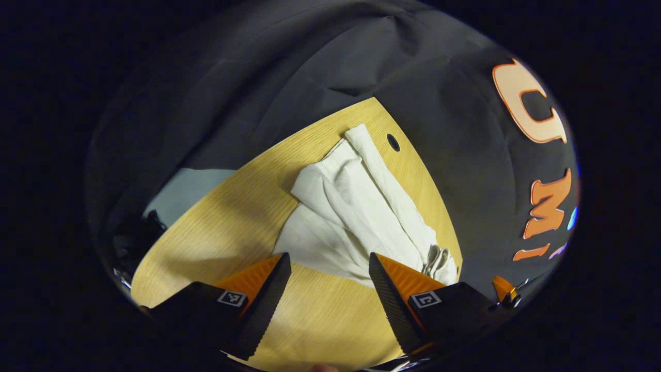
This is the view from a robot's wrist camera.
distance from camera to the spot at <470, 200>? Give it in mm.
408
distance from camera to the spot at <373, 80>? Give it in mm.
401
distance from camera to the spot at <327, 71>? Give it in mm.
338
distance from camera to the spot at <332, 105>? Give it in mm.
460
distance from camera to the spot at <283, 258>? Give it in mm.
133
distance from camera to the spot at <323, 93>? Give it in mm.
408
